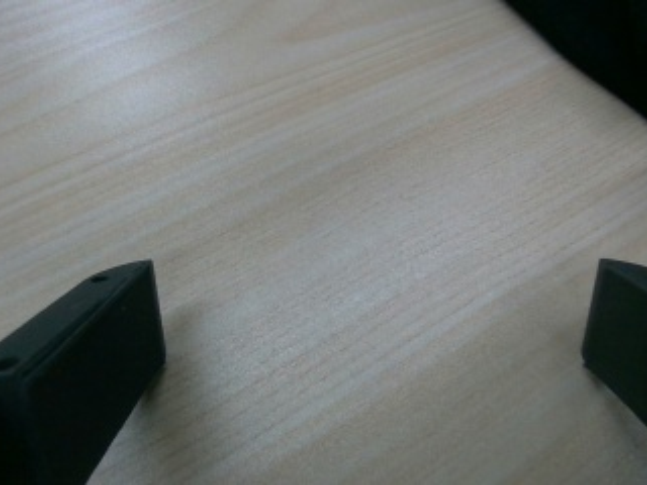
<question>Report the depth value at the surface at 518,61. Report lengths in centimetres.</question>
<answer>Roughly 14.2 cm from the viewpoint.</answer>
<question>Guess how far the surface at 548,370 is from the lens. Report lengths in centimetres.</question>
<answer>Somewhere near 9.7 cm.</answer>
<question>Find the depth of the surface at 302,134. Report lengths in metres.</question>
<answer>Roughly 0.129 m from the viewpoint.</answer>
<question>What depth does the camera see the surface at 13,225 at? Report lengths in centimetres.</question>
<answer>Roughly 11.7 cm.</answer>
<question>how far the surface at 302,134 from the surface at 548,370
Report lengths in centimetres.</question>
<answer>approx 8.9 cm</answer>
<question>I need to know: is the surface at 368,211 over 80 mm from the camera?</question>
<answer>Yes.</answer>
